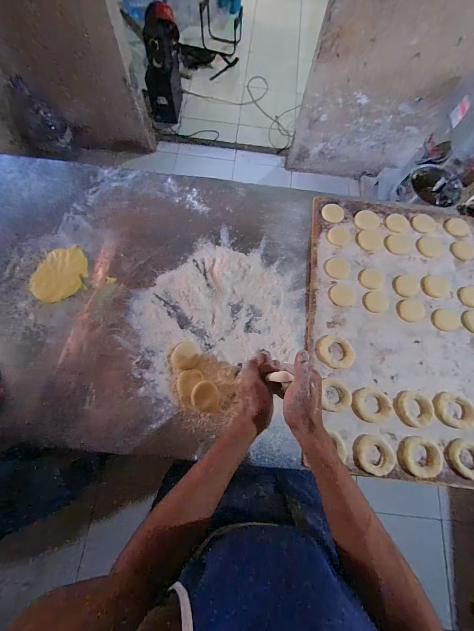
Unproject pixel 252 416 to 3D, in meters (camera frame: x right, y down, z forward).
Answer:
(0.024, 0.150, 0.401)

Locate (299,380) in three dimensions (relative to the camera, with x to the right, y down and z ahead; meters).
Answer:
(0.081, 0.085, 0.352)

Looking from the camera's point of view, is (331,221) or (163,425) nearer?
(163,425)

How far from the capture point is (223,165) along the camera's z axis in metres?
1.885

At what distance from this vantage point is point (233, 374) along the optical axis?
1.731 feet

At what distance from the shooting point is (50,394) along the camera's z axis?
51.0 cm

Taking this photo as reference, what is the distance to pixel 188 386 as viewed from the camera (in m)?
0.517

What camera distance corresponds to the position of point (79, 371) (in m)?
0.531

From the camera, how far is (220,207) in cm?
65.5

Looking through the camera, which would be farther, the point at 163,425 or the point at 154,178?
the point at 154,178

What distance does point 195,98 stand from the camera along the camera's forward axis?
199.5 cm

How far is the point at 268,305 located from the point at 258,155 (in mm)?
1814

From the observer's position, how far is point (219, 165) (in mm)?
1872

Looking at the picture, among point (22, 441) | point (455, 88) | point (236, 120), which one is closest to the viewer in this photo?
point (22, 441)

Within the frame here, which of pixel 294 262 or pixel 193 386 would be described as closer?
pixel 193 386

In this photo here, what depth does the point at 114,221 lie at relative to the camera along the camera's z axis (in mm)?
631

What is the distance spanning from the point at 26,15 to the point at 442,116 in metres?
2.257

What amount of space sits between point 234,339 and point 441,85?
1890 mm

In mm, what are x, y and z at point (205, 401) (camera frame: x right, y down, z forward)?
(-59, 161, 509)

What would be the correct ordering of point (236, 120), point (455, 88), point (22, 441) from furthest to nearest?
point (236, 120) > point (455, 88) > point (22, 441)

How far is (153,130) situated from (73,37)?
0.560m

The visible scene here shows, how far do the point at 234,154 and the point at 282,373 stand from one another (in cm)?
201.0

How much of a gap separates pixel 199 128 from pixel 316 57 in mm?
890
